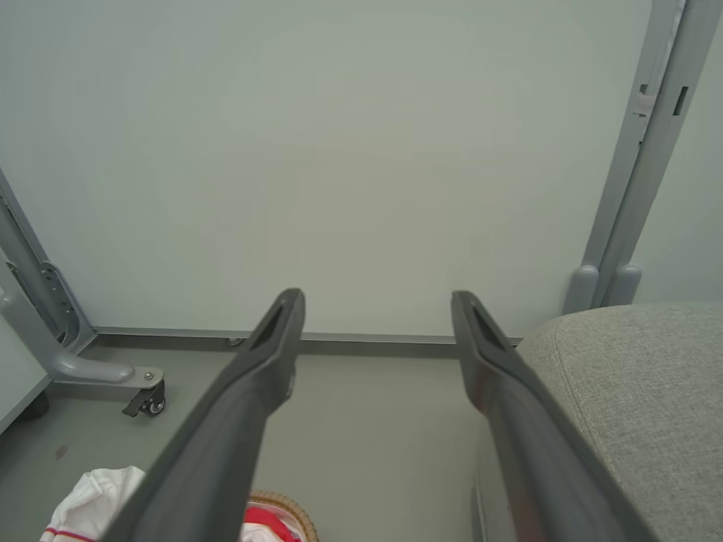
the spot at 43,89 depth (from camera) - 50.8 cm
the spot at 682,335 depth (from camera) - 28.3 cm
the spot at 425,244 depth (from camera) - 58.7 cm
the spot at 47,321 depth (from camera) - 69.9 cm
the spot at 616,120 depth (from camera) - 46.6 cm
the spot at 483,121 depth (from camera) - 48.2 cm
